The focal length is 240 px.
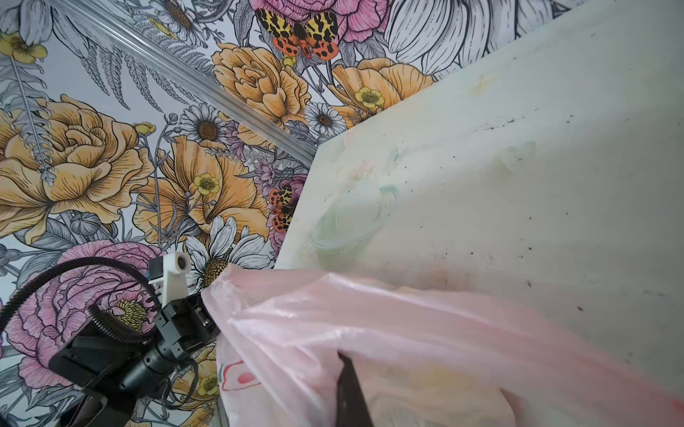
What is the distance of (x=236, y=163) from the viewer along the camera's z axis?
730 millimetres

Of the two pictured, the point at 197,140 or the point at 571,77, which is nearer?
the point at 571,77

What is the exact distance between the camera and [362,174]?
1.659ft

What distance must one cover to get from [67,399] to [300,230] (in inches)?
24.83

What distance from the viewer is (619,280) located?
0.17m

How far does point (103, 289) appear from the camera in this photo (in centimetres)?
57.1

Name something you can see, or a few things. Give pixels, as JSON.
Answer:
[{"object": "bag", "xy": [369, 325]}]

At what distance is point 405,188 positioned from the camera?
1.260 ft

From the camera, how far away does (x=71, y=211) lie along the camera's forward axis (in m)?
0.54

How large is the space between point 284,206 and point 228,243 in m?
0.21

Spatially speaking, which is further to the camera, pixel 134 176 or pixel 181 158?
pixel 181 158

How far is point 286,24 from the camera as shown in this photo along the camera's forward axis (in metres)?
0.42

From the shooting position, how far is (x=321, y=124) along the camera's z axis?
0.67m

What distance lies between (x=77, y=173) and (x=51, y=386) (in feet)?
1.46

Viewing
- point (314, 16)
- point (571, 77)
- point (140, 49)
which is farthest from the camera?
point (140, 49)

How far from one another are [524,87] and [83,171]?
33.26 inches

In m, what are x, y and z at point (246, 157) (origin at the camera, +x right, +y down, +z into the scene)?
(-0.276, -0.199, 0.746)

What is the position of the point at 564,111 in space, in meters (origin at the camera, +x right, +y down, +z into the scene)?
(0.230, -0.108, 0.240)
